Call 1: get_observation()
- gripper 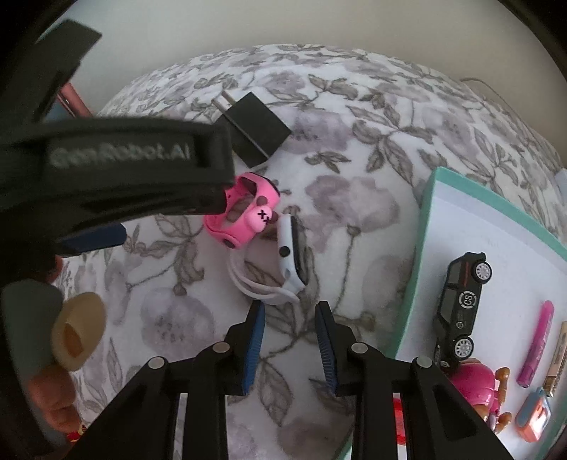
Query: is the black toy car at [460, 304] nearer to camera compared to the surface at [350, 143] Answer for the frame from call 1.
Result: yes
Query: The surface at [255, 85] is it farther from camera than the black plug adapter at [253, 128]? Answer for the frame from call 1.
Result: yes
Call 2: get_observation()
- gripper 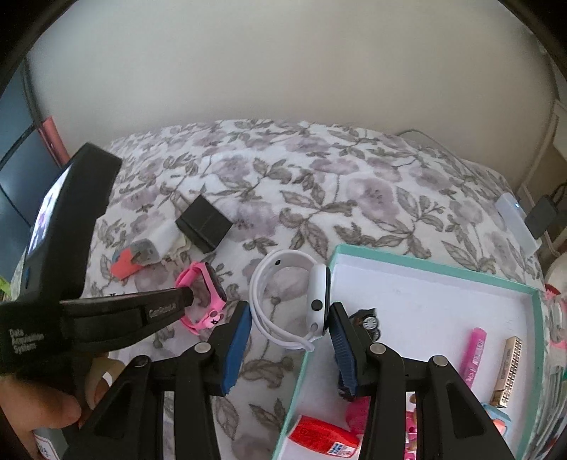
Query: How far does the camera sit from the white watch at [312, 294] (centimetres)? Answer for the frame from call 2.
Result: 11.0
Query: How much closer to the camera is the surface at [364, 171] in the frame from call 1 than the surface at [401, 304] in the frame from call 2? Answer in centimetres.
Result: 2.5
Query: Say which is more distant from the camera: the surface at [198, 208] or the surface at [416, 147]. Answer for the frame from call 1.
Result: surface at [416, 147]
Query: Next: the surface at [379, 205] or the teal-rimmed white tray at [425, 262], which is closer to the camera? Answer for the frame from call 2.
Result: teal-rimmed white tray at [425, 262]
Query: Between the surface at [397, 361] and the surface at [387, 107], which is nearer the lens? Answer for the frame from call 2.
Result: surface at [397, 361]
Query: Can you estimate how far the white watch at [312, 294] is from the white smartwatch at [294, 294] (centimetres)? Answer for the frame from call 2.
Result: 9.5
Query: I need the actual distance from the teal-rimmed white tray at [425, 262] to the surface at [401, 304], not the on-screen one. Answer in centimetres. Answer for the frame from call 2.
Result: 4.6
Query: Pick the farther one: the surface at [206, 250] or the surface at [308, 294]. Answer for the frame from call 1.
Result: surface at [206, 250]
